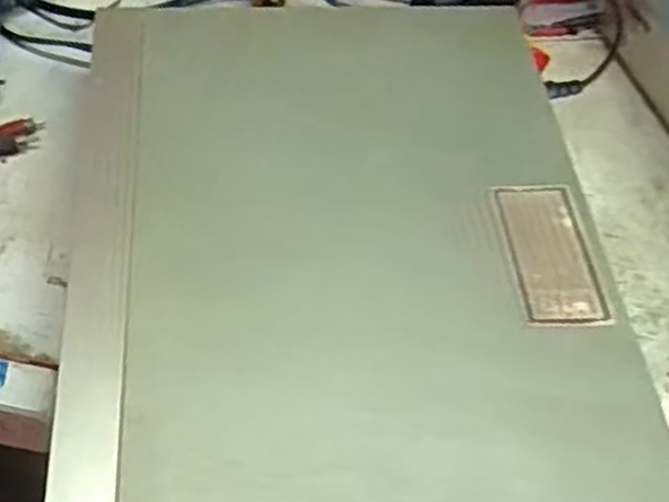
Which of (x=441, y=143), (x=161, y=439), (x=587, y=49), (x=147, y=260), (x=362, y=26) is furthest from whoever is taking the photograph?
(x=587, y=49)

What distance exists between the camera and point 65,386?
350 mm

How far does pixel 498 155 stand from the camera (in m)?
0.476

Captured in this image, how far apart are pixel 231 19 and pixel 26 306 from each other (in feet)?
0.730

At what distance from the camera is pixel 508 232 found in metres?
0.441

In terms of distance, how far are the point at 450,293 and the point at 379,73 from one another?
0.517 ft

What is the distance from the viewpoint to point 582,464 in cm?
35.9

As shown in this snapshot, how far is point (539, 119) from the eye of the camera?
498 millimetres

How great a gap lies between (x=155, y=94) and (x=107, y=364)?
0.602 ft

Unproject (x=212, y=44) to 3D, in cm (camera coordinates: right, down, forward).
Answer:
(-7.7, -12.5, 50.7)

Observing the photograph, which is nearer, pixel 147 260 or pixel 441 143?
pixel 147 260

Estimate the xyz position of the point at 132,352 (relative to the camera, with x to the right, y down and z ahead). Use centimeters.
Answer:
(-9.5, 4.8, 37.0)

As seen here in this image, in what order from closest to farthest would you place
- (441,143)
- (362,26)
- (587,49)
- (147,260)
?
1. (147,260)
2. (441,143)
3. (362,26)
4. (587,49)

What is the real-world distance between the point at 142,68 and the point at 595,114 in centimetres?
31.2

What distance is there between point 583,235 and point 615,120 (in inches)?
7.66

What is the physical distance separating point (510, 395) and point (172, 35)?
29.5cm

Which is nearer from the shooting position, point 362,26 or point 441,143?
point 441,143

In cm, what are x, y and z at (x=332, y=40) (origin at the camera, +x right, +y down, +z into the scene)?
(-0.6, -12.8, 52.4)

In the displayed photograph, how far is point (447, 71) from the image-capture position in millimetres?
509

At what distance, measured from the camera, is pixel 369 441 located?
0.359 m

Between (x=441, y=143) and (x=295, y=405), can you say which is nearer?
(x=295, y=405)

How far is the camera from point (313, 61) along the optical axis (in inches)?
19.98

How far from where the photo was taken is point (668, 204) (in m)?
0.565
